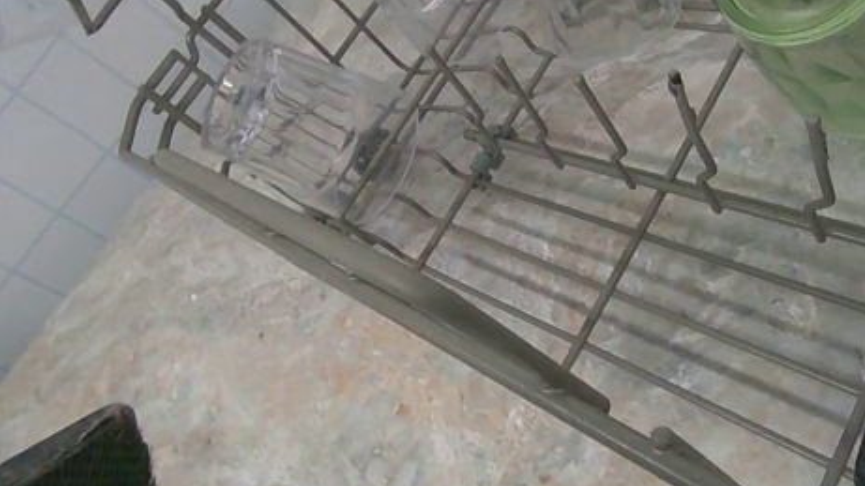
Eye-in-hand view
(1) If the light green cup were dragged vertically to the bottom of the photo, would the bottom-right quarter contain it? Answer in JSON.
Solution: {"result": "yes"}
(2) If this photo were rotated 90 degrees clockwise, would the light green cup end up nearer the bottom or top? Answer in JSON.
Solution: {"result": "bottom"}
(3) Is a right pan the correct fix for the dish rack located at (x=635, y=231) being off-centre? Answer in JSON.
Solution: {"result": "yes"}
